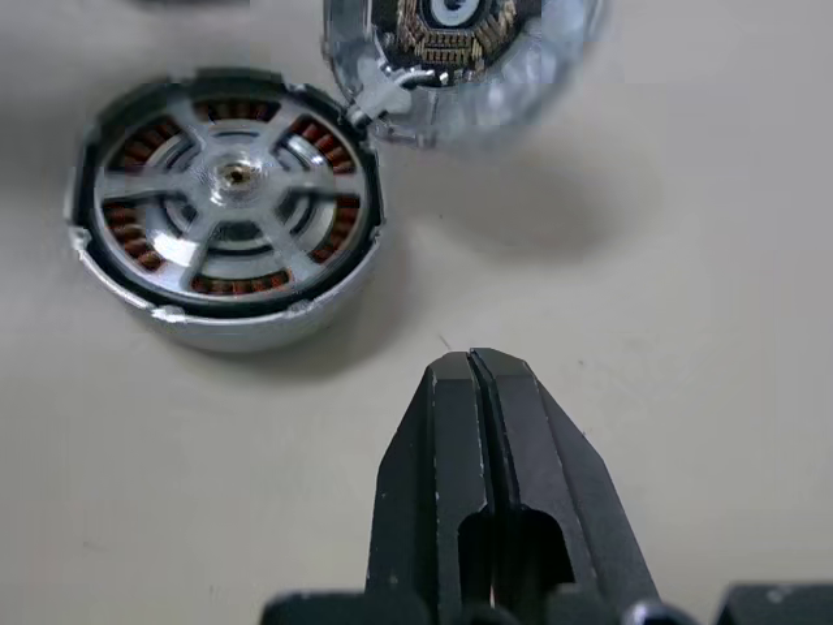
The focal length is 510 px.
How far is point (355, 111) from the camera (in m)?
0.157
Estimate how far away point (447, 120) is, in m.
0.152
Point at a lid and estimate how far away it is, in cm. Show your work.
Position in the image: (437, 72)
Edge pixels: (333, 73), (568, 73)
Apparent span = 568 − 333 = 235 px
Actual span ≈ 6.9 cm
Distance from the camera = focal length × actual span / apparent span = 510 × 6.9 / 235 = 15.0 cm
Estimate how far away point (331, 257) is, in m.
0.159
